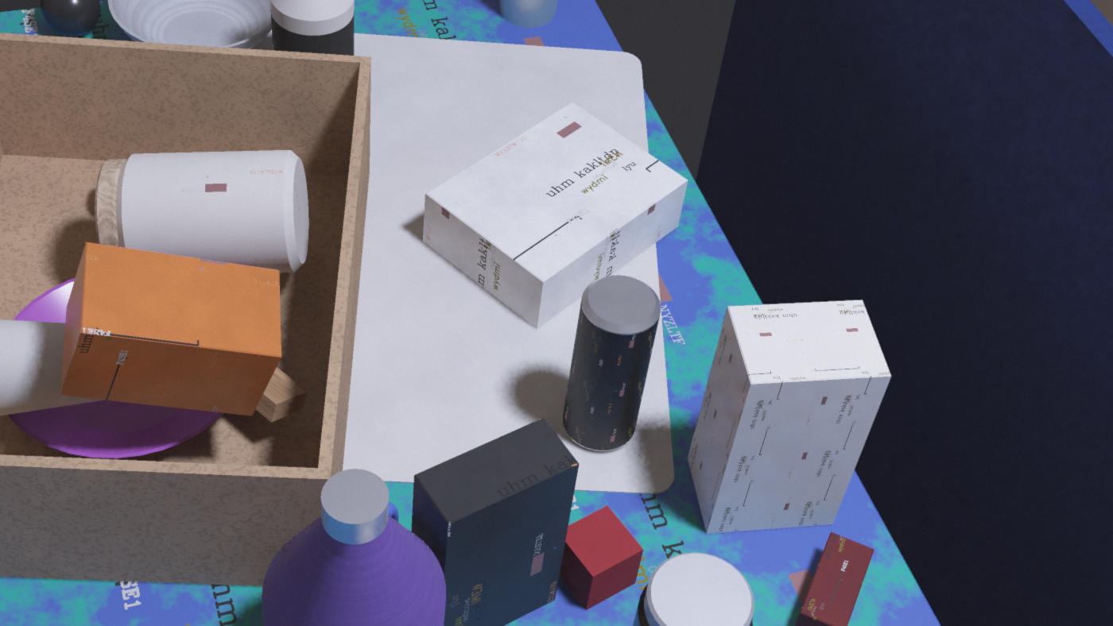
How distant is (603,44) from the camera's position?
1.44m

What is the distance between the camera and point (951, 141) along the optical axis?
4.312ft

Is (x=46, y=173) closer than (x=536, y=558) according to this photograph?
No

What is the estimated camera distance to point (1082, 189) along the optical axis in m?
1.16

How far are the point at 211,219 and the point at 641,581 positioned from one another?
15.25 inches

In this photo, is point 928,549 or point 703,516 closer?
point 703,516

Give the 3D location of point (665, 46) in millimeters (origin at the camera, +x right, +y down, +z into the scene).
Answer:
(183, -448, 2625)

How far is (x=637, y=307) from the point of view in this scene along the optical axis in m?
1.03

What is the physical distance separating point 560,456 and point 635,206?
0.34 m

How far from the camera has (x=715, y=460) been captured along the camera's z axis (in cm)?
104.6

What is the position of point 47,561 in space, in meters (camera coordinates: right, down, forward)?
(-0.322, 0.157, 0.989)

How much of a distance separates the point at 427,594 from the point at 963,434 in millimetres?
766

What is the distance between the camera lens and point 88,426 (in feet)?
3.54

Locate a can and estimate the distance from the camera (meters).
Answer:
[610,361], 1.039 meters

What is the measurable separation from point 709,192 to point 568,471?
0.95 m

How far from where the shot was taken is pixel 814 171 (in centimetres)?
156.4

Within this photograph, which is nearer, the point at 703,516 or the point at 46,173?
the point at 703,516

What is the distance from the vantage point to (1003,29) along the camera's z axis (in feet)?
3.99
